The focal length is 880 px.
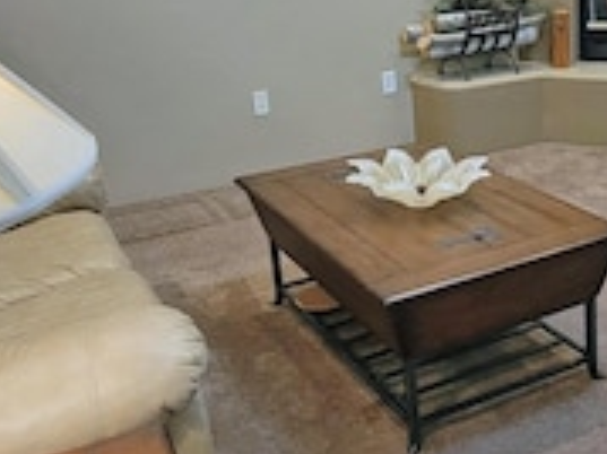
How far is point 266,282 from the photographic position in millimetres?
3242

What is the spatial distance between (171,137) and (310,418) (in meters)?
2.10

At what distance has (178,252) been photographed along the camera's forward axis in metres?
3.61

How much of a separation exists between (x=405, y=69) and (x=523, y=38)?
25.0 inches

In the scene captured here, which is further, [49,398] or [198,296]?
[198,296]

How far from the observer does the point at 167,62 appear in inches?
161

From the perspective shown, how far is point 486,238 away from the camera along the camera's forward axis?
216 cm

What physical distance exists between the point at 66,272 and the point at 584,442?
1.30 m

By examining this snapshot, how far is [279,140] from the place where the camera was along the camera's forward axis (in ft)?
14.4

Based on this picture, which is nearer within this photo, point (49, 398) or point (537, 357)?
point (49, 398)

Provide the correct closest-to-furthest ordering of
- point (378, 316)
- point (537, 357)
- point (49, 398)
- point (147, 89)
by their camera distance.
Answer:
point (49, 398) → point (378, 316) → point (537, 357) → point (147, 89)

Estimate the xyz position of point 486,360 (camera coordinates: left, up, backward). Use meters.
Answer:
(-0.53, -0.38, -2.49)

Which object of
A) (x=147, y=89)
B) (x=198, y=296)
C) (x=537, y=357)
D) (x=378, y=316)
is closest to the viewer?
(x=378, y=316)

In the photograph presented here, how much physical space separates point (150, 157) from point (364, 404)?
212cm

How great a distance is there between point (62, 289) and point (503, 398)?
3.59 ft

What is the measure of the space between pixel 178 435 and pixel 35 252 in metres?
0.96

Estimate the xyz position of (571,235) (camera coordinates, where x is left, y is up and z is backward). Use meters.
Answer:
(-0.67, -0.02, -2.12)

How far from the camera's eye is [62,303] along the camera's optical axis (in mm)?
2081

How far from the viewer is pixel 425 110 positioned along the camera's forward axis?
14.5ft

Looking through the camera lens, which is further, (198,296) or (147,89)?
(147,89)

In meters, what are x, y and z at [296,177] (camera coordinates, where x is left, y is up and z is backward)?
(0.00, 0.16, -2.85)

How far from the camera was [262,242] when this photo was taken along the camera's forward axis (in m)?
3.61

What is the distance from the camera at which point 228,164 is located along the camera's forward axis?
14.2 ft
